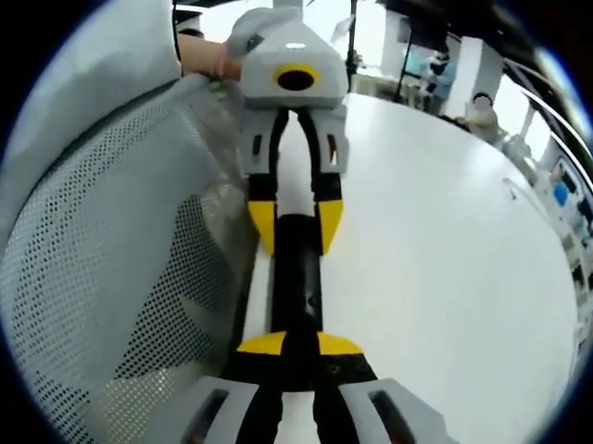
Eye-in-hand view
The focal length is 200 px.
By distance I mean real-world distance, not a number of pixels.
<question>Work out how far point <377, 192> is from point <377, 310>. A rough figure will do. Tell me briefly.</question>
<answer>The Euclidean distance from point <377, 192> to point <377, 310> measures 15 cm.</answer>
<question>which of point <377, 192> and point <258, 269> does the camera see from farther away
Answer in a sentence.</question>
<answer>Depth comparison of point <377, 192> and point <258, 269>: the farther is point <377, 192>.</answer>
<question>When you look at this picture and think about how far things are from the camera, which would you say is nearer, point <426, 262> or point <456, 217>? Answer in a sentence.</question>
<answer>In the comparison between point <426, 262> and point <456, 217>, the closer to the camera is point <426, 262>.</answer>
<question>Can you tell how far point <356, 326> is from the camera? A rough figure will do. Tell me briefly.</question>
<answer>Point <356, 326> has a depth from the camera of 14 cm.</answer>
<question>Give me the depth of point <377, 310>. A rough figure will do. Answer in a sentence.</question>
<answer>From where the picture was taken, point <377, 310> is about 15 cm away.</answer>
